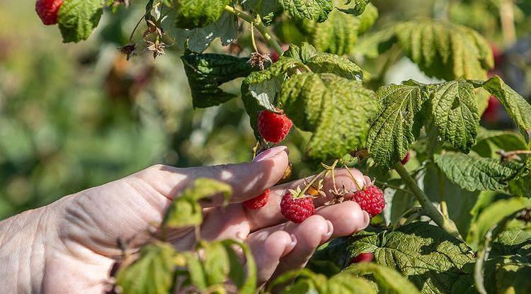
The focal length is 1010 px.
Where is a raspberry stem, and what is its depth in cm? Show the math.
Location: (427, 202)
Edge pixels: (395, 164), (459, 238)
Size in pixels = sqrt((459 - 395)^2 + (238 - 164)^2) = 98 px
Real size: about 5.4 cm
Depth = focal length * real size / size in pixels = 1010 * 5.4 / 98 = 55.7 cm
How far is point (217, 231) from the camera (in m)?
0.598
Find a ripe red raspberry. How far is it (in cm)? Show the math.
Location: (273, 126)
Edge pixels: (258, 120), (289, 132)
Size in pixels = sqrt((289 - 258)^2 + (132 - 120)^2) = 33 px
Real size: about 1.7 cm
Depth = focal length * real size / size in pixels = 1010 * 1.7 / 33 = 52.0 cm
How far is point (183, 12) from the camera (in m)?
0.470
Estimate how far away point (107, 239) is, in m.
0.588
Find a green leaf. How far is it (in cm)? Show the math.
Location: (445, 49)
Edge pixels: (396, 32), (493, 65)
Size in pixels = sqrt((493 - 396)^2 + (65 - 32)^2) = 102 px
Real size: about 7.0 cm
Depth = focal length * real size / size in pixels = 1010 * 7.0 / 102 = 69.3 cm
